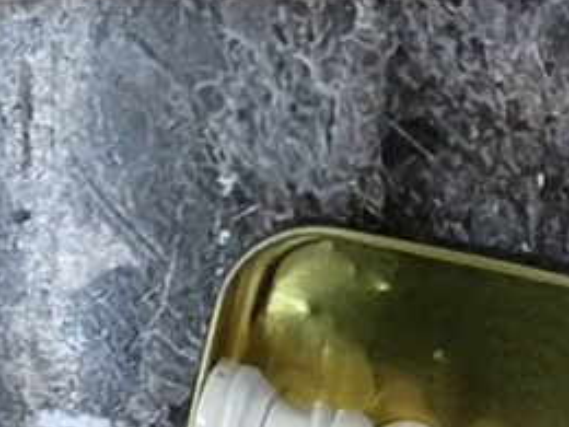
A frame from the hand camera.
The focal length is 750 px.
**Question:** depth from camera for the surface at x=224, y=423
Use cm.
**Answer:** 11.2

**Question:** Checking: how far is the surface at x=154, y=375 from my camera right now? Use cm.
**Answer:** 13.1

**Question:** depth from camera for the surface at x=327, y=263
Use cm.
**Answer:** 12.2

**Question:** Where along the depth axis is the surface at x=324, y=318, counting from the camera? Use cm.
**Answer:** 12.4

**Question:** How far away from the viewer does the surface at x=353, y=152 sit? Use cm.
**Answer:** 12.0

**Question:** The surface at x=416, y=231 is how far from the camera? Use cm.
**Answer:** 12.2

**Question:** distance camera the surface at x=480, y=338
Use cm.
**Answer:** 12.2

